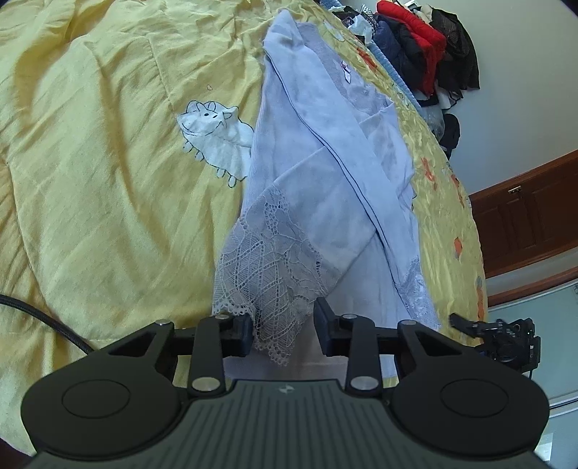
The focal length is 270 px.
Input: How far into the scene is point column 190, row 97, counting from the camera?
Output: 16.5 cm
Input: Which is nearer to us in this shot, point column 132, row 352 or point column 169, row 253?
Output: point column 132, row 352
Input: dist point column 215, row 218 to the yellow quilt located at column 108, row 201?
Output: 6.3 cm
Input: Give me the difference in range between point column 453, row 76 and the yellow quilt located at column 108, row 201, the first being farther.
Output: 126.2 cm
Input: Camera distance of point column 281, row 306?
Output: 16.3 cm
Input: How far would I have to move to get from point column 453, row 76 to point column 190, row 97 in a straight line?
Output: 203.1 cm
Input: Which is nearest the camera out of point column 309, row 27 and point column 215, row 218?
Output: point column 215, row 218
